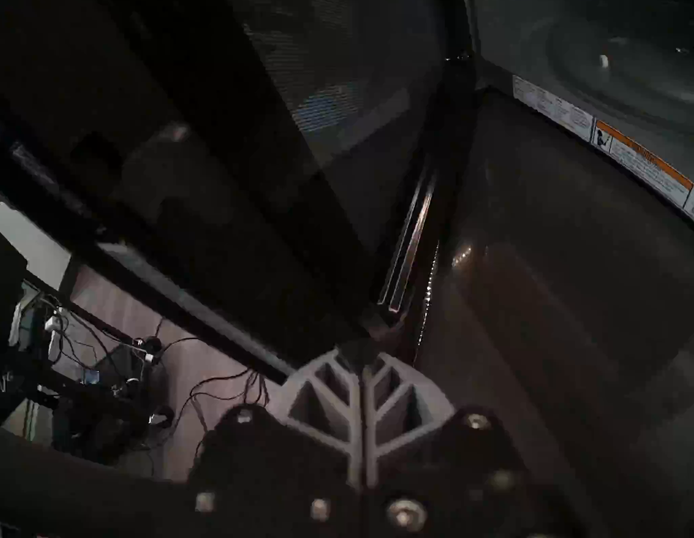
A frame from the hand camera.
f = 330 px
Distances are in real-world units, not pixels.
(1) Can you estimate how far the spot at (426,418) is from the spot at (630,140)? Tell me briefly.
Solution: Around 28.5 centimetres.
(2) Is the gap between the camera and the spot at (453,298) smaller than 40 centimetres?
Solution: yes
(3) Compute the depth of the spot at (640,211) in camera coordinates. Tell me briefly.
Solution: I'd say 22.6 centimetres.
(4) I'm checking: the spot at (587,79) further than 10 centimetres from the camera?
Solution: yes
